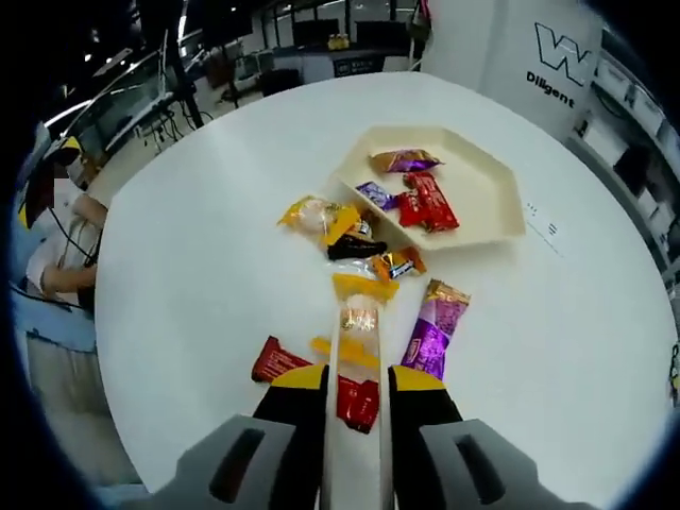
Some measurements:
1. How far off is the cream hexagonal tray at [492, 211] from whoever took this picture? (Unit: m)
About 0.210 m
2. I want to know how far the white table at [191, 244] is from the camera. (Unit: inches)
About 7.9 in
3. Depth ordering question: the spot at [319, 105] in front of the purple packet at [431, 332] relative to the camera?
No
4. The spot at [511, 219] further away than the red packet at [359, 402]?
Yes
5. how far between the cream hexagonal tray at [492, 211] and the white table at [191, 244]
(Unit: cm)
About 33.6 cm
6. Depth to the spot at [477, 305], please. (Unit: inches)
About 6.6 in
